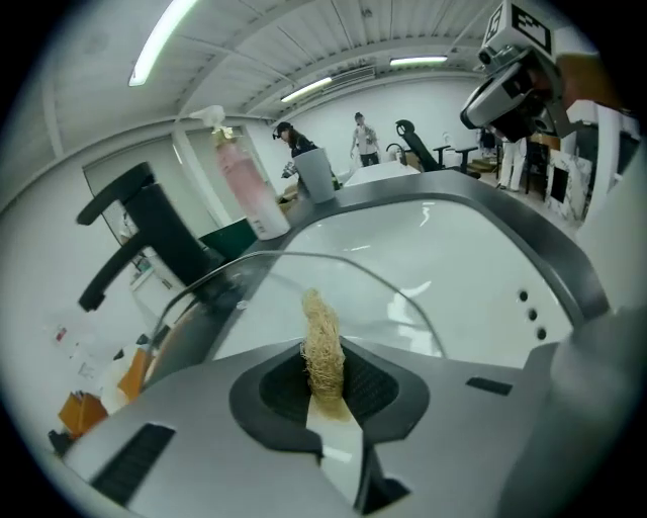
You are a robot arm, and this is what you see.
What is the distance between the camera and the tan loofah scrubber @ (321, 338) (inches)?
3.2in.
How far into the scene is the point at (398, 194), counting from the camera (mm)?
251mm.
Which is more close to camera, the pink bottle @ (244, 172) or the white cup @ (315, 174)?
The pink bottle.
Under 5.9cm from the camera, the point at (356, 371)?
No.
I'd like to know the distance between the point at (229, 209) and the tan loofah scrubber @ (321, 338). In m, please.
3.413m.
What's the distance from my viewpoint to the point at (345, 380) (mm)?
83mm.
